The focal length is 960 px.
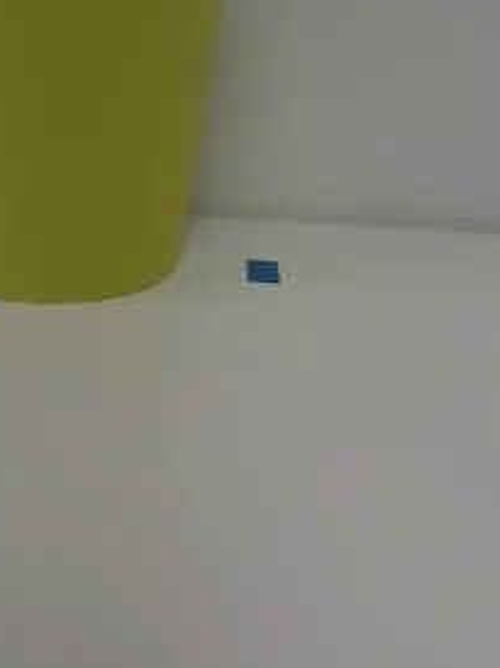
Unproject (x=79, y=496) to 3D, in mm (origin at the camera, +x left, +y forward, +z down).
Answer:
(63, 345, 60)

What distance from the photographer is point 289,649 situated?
284mm

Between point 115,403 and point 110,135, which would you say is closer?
point 115,403

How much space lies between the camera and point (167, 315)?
50.7 centimetres

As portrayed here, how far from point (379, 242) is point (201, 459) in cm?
31.1

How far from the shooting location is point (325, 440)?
404 millimetres

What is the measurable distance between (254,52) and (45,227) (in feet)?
0.720

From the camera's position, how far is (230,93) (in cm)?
64.5

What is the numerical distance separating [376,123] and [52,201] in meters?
0.264

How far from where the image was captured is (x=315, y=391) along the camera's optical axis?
1.465ft

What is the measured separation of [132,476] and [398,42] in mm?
389

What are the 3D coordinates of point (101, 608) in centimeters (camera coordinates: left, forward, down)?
(4.6, 29.0, 8.6)

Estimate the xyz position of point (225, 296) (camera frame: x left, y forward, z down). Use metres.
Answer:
(0.015, 0.541, -0.020)

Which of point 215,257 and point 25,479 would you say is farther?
point 215,257

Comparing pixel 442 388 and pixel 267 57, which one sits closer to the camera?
pixel 442 388

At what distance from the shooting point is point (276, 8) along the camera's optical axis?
2.051 feet

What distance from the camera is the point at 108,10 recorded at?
44.6cm

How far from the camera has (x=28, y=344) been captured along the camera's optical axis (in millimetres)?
459

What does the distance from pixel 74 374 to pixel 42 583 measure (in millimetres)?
153

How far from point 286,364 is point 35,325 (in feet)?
0.419

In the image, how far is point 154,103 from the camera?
484mm

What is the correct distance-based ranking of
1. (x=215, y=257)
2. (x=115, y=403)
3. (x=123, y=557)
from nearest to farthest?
(x=123, y=557)
(x=115, y=403)
(x=215, y=257)

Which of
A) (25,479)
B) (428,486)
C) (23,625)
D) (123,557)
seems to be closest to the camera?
(23,625)
